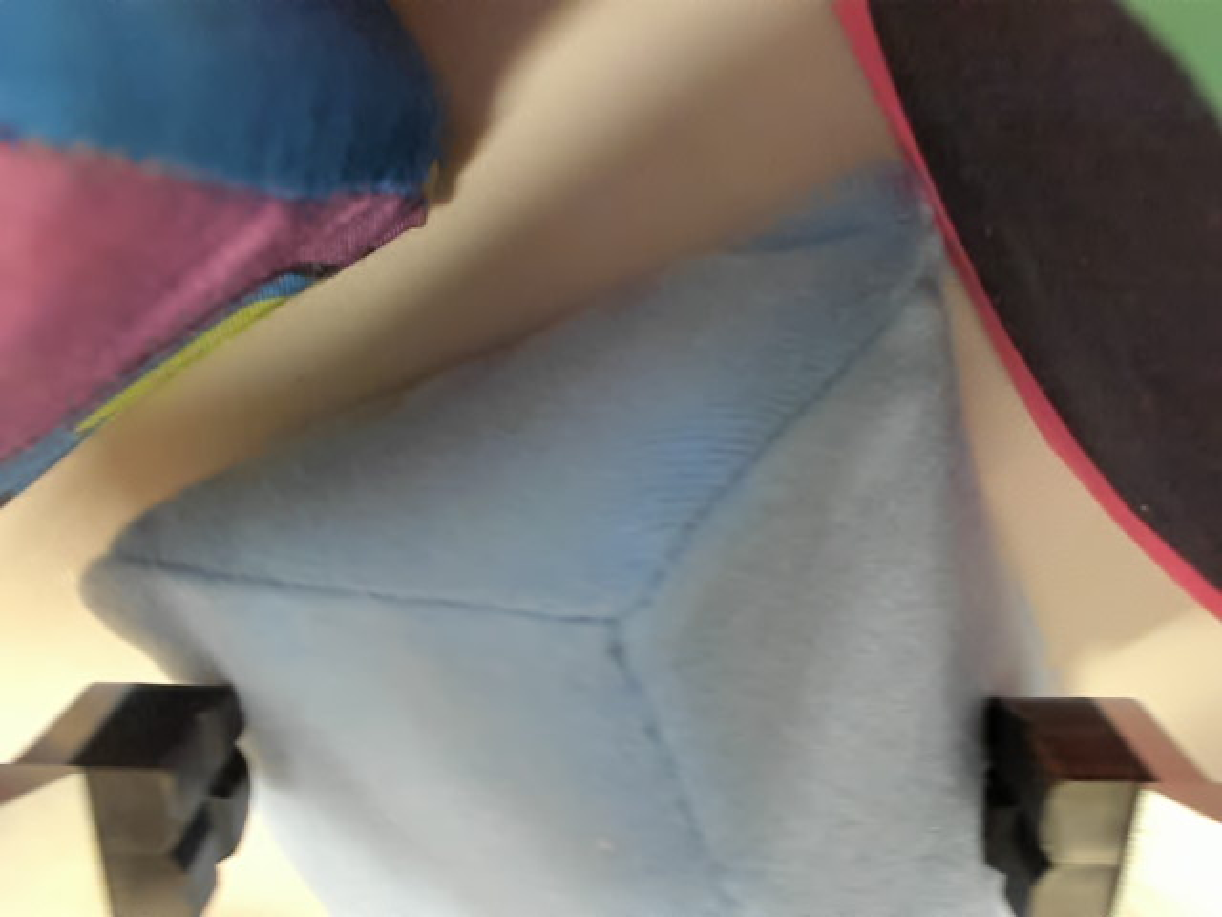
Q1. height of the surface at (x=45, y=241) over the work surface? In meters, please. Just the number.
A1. 0.071

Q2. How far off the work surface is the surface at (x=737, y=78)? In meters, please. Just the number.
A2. 0.000

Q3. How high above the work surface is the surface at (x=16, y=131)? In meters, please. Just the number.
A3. 0.074

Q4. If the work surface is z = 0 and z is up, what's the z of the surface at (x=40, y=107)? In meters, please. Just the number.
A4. 0.073

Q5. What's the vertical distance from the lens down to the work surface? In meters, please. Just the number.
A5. 0.113

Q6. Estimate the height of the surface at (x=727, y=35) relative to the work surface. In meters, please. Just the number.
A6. 0.000

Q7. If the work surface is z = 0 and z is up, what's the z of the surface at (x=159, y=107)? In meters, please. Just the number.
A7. 0.066

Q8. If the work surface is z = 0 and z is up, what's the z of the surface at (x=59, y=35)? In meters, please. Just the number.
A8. 0.071

